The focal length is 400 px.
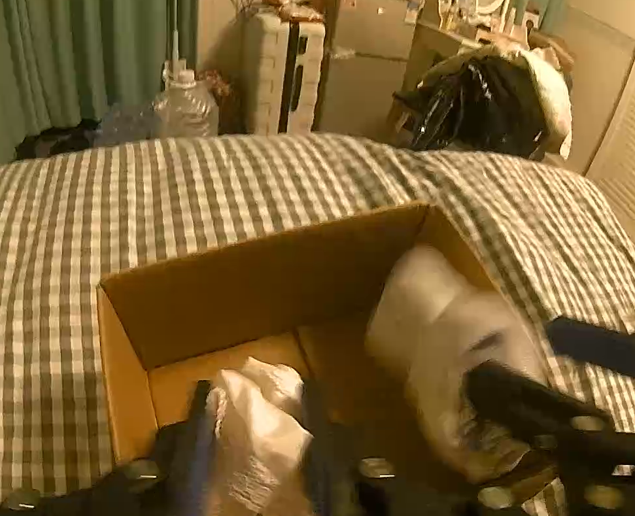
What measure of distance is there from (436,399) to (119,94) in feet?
6.909

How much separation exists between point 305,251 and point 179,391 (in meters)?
0.135

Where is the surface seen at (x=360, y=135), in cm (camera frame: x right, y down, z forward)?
(22.2, -59.9, 190.2)

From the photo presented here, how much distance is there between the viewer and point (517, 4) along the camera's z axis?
1.877 metres

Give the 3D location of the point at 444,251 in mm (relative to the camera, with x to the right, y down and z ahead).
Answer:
(87, -5, 267)

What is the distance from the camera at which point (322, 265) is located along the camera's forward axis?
0.259m

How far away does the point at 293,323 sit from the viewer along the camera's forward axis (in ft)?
0.985

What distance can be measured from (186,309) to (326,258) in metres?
0.093

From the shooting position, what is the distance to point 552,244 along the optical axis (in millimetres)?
475

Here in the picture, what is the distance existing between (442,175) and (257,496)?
479mm

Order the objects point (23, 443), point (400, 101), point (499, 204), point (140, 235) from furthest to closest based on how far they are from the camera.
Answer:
point (400, 101)
point (499, 204)
point (140, 235)
point (23, 443)

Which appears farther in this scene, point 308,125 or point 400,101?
point 308,125

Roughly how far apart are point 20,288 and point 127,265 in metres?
0.104

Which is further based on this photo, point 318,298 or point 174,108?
point 174,108

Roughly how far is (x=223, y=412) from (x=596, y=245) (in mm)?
616

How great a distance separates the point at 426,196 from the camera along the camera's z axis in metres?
0.486

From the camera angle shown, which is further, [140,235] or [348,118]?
[348,118]

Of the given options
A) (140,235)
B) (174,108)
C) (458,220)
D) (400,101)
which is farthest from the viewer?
(400,101)

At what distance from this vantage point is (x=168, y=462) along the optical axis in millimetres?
76

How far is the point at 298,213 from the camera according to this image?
0.396 meters

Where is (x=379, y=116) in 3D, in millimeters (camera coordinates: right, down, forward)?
(317, -686, 1866)

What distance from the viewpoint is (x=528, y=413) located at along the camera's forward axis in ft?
0.326

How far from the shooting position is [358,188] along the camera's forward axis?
1.460 ft
